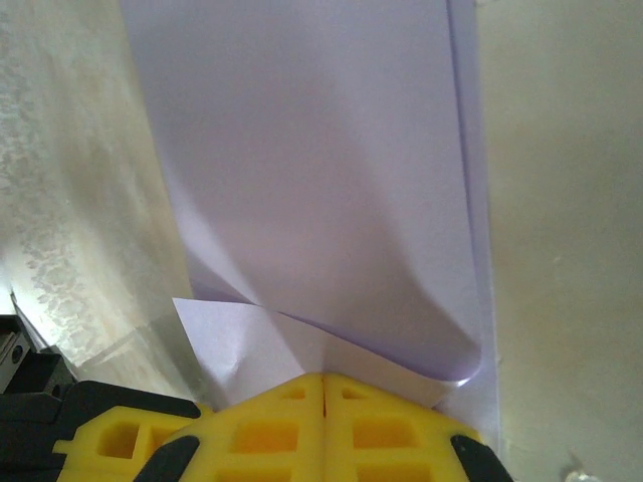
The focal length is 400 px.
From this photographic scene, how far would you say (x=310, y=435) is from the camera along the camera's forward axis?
0.211 feet

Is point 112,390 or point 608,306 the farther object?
point 112,390

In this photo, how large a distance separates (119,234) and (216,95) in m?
0.10

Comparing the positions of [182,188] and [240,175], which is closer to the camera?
[240,175]

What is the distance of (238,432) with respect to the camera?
6.9cm

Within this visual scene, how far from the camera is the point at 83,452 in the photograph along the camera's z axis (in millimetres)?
105

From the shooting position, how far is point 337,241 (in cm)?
7.9

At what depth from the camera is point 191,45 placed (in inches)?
3.72

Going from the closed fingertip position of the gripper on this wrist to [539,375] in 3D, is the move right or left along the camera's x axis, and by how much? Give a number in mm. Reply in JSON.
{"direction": "right", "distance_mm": 31}

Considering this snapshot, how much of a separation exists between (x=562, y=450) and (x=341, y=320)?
0.143ft

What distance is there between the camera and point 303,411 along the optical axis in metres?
0.07

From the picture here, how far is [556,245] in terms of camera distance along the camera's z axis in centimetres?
5.1

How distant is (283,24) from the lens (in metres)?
0.07

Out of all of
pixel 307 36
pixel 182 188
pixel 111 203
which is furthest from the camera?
pixel 111 203

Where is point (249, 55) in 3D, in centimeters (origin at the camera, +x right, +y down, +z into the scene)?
(-1.5, -3.9, 8.1)

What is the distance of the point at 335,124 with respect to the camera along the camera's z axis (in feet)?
0.23

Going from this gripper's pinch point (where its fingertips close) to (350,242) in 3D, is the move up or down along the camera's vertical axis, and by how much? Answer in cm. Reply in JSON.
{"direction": "up", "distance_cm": 3.6}

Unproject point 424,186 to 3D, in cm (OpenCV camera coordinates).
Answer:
(1.6, -0.9, 6.2)

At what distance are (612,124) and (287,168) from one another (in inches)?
2.19

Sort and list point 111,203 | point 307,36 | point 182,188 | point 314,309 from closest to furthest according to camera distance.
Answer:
point 307,36, point 314,309, point 182,188, point 111,203

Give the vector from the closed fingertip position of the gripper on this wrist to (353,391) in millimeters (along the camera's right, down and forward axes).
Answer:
(6, -5, -12)

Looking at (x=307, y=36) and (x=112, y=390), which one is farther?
(x=112, y=390)

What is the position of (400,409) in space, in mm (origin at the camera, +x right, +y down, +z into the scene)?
(15, 30, 73)

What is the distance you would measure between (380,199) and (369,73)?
20 millimetres

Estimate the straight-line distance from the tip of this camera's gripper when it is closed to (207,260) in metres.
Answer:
0.05

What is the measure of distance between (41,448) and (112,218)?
95 millimetres

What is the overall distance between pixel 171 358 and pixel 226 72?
0.411 ft
